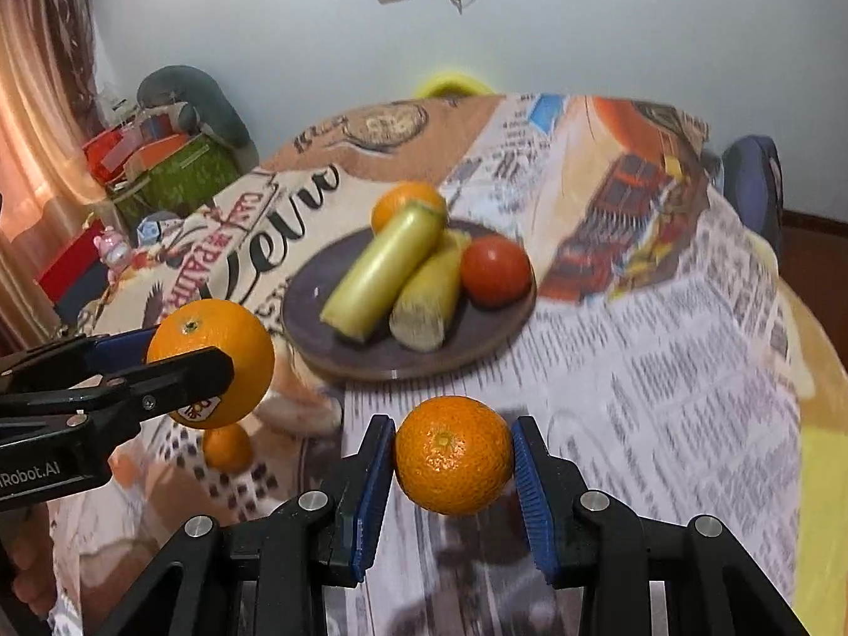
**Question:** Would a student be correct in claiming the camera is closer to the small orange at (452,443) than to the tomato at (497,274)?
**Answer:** yes

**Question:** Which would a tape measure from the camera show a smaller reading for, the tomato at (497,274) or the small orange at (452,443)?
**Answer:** the small orange

